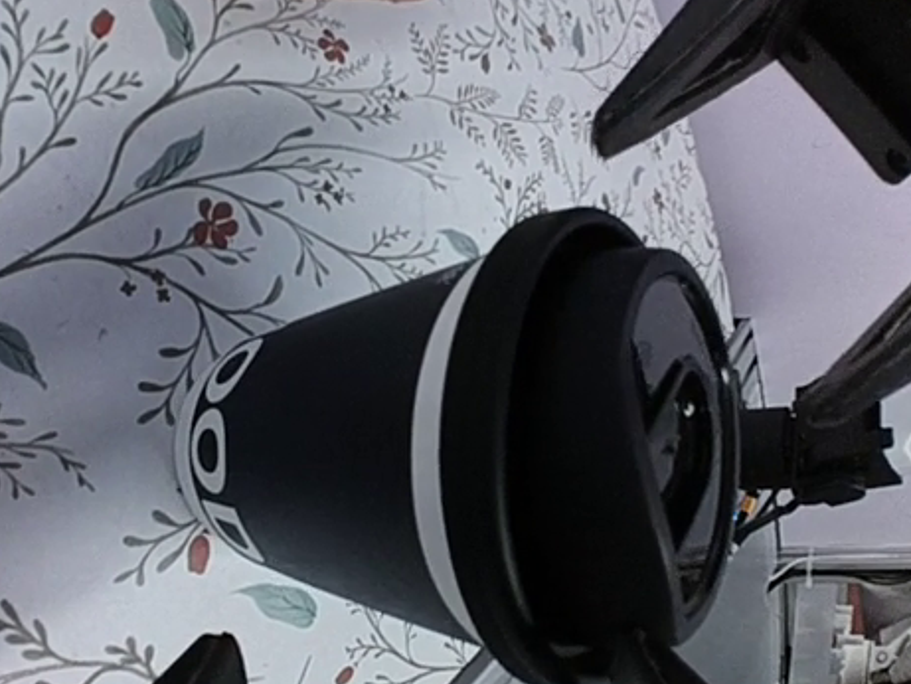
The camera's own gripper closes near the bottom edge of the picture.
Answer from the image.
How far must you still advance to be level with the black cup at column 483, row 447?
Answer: Looks like 0.9 cm.
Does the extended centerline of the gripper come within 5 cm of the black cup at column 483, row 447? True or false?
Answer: true
